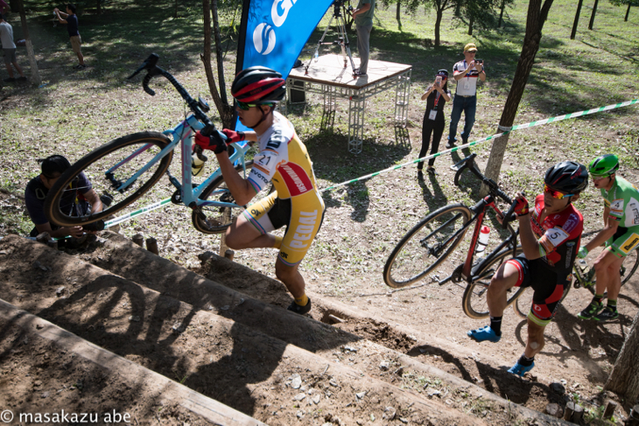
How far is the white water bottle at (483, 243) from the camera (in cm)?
487.5
